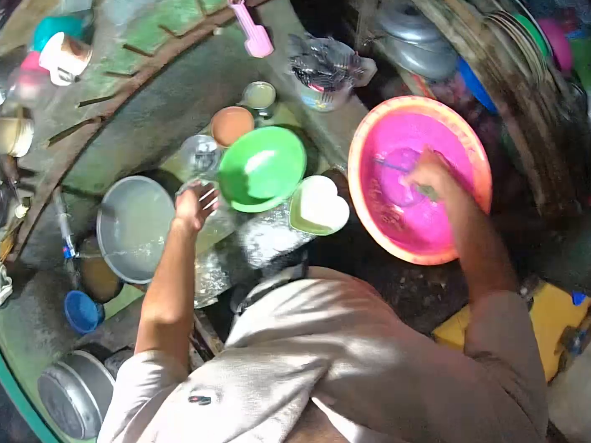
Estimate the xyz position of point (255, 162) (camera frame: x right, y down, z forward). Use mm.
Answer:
(-131, -198, 841)

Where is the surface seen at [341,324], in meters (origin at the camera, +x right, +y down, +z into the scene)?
(0.055, 0.118, 0.276)

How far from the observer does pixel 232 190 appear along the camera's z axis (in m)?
0.826

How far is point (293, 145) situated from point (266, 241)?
35.1 cm

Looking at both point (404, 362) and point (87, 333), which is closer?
point (404, 362)

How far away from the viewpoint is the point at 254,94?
2.509 ft

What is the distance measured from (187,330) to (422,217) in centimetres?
57.2

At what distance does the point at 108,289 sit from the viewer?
0.908 metres

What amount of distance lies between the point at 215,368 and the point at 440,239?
1.816ft

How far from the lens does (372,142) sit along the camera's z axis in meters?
0.582

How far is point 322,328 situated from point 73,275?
1325mm

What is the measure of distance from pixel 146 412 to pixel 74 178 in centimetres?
78.5

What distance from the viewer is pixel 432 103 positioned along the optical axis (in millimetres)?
428

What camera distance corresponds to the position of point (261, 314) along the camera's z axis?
1.103ft

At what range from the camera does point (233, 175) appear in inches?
32.52

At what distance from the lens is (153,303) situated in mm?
359

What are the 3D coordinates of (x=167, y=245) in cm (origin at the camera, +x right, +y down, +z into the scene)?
(-25.4, 4.8, 46.3)

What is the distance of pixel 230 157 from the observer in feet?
2.702

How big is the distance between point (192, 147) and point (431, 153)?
2.625ft
